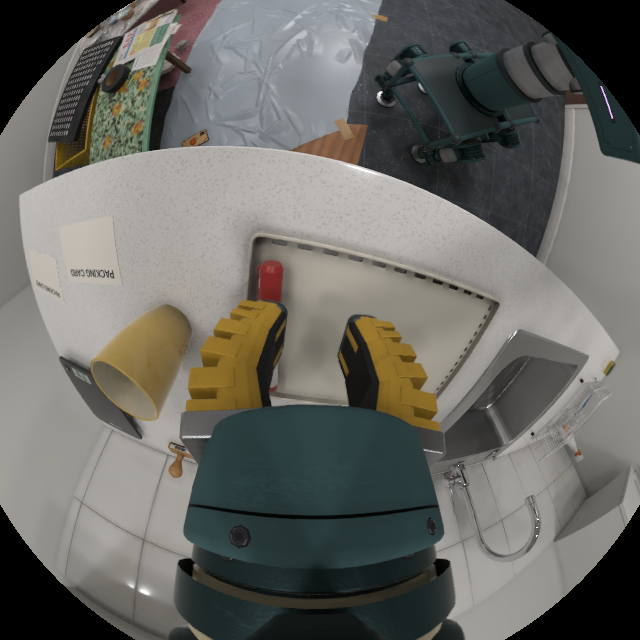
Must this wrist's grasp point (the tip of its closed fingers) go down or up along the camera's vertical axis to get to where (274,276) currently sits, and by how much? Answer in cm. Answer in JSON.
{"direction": "up", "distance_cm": 4.3}

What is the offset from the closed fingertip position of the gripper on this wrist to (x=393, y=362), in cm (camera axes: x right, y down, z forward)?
(3.4, 0.5, -3.0)

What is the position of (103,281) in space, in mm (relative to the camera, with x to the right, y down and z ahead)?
(-245, -44, 164)

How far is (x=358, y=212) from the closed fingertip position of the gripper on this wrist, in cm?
10.2

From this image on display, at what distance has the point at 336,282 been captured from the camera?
0.177 metres

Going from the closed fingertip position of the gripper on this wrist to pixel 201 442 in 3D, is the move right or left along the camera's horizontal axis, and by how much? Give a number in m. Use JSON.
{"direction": "left", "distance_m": 0.028}

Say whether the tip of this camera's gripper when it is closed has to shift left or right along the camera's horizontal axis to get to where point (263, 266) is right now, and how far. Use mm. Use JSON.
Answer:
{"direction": "left", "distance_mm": 37}

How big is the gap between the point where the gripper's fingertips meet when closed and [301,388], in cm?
14.3

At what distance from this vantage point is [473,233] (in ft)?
0.505

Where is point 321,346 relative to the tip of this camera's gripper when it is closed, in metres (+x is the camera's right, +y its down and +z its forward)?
(0.005, 0.013, 0.094)

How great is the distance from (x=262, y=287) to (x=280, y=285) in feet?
0.044

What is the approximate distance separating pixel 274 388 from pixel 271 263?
0.130 m

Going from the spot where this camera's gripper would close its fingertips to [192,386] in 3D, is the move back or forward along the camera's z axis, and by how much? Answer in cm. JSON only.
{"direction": "back", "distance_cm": 5.9}

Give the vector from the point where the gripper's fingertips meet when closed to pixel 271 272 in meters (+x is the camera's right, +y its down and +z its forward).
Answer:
(-0.031, -0.045, 0.033)

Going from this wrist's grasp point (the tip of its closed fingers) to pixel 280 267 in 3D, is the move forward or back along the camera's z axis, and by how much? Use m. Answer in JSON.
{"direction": "forward", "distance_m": 0.037}

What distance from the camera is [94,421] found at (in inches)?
14.50

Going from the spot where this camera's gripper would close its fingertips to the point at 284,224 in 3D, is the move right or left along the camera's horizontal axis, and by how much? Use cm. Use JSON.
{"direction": "left", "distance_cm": 2.3}

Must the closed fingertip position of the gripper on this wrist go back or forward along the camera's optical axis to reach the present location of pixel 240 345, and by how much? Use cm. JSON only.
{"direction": "back", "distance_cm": 3.8}

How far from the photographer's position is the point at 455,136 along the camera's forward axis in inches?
14.87
